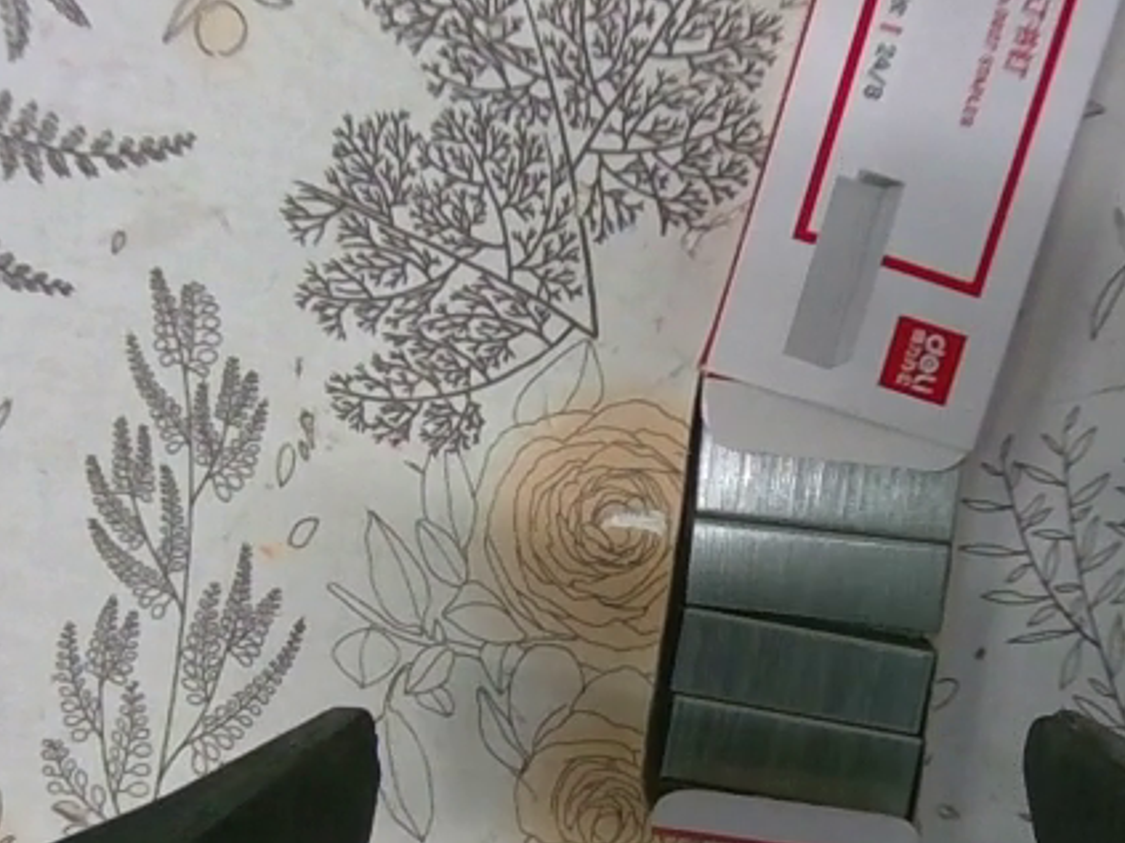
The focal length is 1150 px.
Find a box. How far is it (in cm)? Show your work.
Location: (956, 33)
Endpoints: (773, 151), (1042, 235)
Apparent size = √((1042 - 773)² + (235 - 151)²) = 282 px
Physical size ≈ 3.8 cm
Depth = focal length · physical size / apparent size = 1150 · 3.8 / 282 = 15.5 cm
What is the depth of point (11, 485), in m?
0.169
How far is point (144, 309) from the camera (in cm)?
16.6
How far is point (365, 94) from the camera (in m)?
0.162
